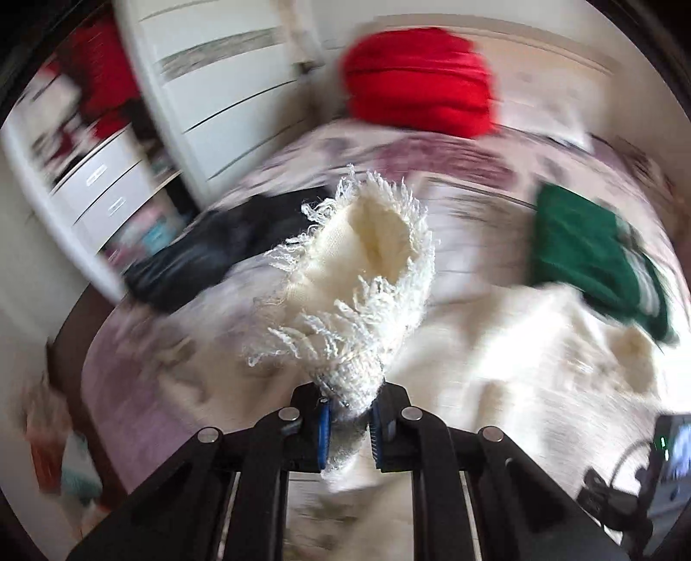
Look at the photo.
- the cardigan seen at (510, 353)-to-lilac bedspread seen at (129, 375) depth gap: 0.088m
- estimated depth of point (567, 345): 0.270m
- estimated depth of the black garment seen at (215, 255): 0.447m
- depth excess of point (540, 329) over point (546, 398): 0.042m
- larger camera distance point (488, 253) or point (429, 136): point (429, 136)
